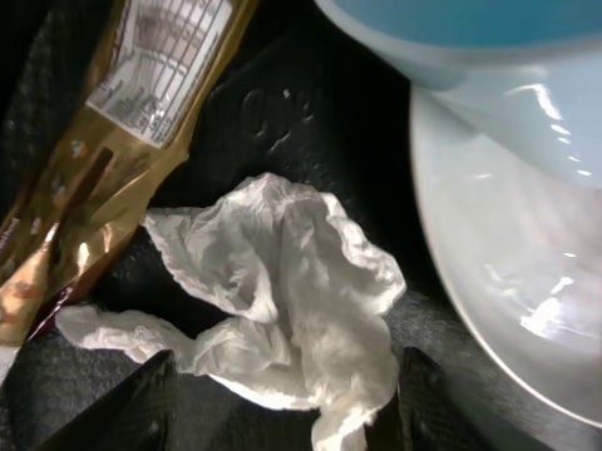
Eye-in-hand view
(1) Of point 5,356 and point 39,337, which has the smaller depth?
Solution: point 5,356
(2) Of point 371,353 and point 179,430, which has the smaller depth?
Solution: point 371,353
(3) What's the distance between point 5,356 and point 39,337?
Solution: 0.021 m
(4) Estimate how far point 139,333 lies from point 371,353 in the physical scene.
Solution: 0.060 m
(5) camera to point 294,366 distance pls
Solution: 0.104 m
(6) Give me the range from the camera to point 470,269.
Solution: 0.121 m
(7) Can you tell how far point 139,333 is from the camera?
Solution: 0.106 m
